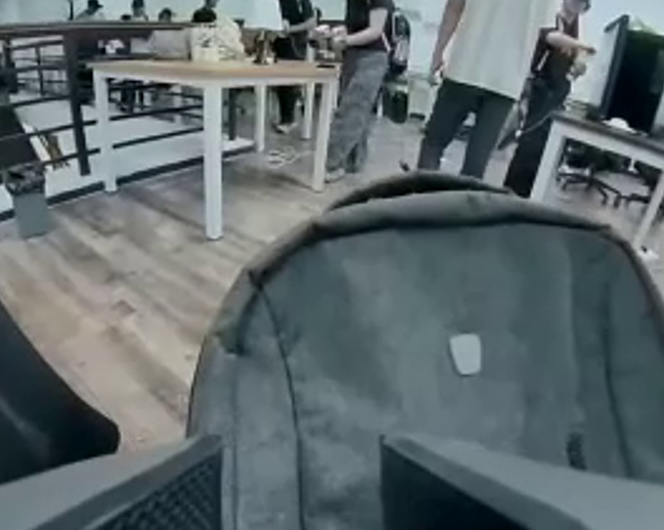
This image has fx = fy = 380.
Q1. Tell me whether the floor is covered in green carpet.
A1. No, the floor has a wood-plank look in grey and brown tones.

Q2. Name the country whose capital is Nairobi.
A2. Kenya

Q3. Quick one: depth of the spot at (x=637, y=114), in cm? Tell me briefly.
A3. Roughly 139.5 centimetres.

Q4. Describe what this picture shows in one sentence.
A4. A dark grey backpack sits right in front of the gripper in a busy room with a wood-look floor, where several people stand near tables.

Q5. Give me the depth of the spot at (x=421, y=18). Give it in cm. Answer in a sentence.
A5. It's roughly 450.0 centimetres from the lens.

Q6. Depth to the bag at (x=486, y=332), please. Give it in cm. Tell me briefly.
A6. Close to 22.0 centimetres.

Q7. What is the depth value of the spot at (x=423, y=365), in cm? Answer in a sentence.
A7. The spot at (x=423, y=365) sits about 20.8 centimetres away.

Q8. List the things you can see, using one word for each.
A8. Backpack, table, people, floor, railing, bin, monitor, desk, gripper

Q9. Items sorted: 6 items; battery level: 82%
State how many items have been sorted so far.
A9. So far, 6 items have been sorted.

